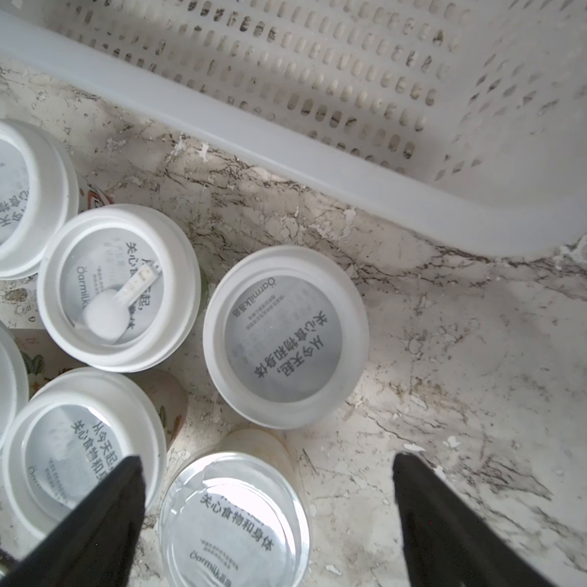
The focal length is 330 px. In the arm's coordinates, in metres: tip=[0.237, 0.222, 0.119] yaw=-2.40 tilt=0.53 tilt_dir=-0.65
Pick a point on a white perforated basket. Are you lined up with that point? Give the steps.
White perforated basket: at (440, 119)
Going straight down, the gripper lands at: (272, 433)
Gap right in the image ≈ 0.093 m
Gap up in the image ≈ 0.152 m
Image right, in the arm's axes = (cos(yaw), sin(yaw)) = (cos(-2.40), sin(-2.40)) = (-0.737, -0.675)
Image up, in the arm's axes = (-sin(yaw), cos(yaw)) = (0.675, -0.737)
Move = gap right × image right + gap up × image up = 0.093 × (-0.737, -0.675) + 0.152 × (0.675, -0.737) = (0.034, -0.175) m
Target = tip + move = (0.237, 0.222) + (0.034, -0.175) = (0.271, 0.047) m
Distance to move = √(0.034² + (-0.175)²) = 0.178 m
Lined up (within 0.02 m)? 0.178 ≥ 0.02, so no
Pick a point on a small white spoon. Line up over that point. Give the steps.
Small white spoon: at (107, 316)
Going straight down, the gripper lands at: (272, 433)
Gap right in the image ≈ -0.073 m
Gap up in the image ≈ 0.043 m
Image right, in the arm's axes = (cos(yaw), sin(yaw)) = (cos(-2.40), sin(-2.40)) = (-0.737, -0.675)
Image up, in the arm's axes = (-sin(yaw), cos(yaw)) = (0.675, -0.737)
Move = gap right × image right + gap up × image up = -0.073 × (-0.737, -0.675) + 0.043 × (0.675, -0.737) = (0.083, 0.018) m
Target = tip + move = (0.237, 0.222) + (0.083, 0.018) = (0.320, 0.240) m
Distance to move = √(0.083² + 0.018²) = 0.085 m
Lined up to begin with (within 0.02 m)? 0.085 ≥ 0.02, so no
